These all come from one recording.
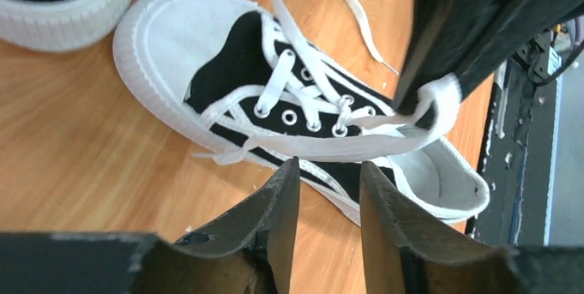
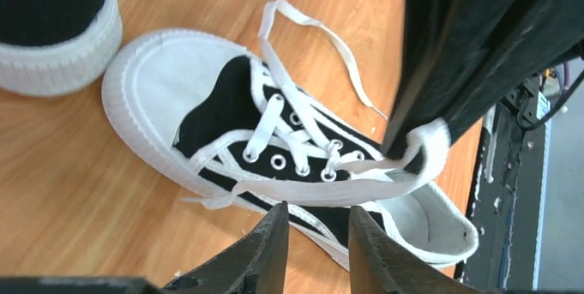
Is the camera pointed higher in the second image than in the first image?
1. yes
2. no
1
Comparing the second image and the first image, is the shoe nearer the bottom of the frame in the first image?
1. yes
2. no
2
